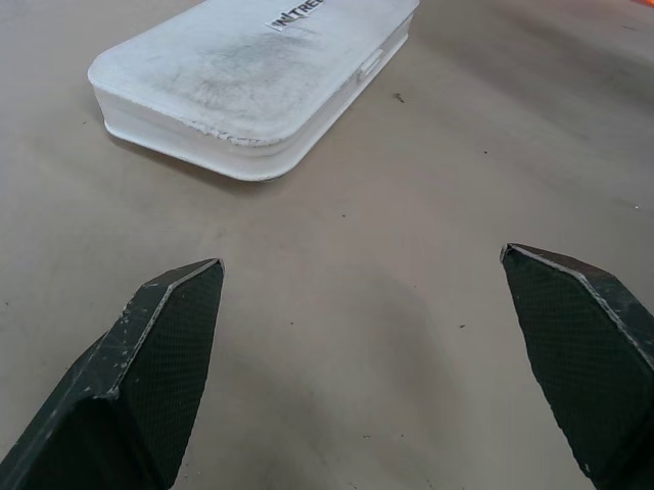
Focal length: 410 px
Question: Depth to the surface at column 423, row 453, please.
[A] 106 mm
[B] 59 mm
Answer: [A] 106 mm

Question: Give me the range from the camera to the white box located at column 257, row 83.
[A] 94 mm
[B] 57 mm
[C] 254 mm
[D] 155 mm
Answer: [D] 155 mm

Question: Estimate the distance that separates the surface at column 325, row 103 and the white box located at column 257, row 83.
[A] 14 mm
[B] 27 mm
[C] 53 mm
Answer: [B] 27 mm

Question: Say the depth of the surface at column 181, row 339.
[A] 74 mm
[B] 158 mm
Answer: [A] 74 mm

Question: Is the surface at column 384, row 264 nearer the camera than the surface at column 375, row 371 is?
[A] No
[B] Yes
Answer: [A] No

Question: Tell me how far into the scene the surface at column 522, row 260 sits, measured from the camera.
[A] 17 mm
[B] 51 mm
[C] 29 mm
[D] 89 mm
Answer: [D] 89 mm

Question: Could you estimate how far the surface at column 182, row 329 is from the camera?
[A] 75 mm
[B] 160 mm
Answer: [A] 75 mm

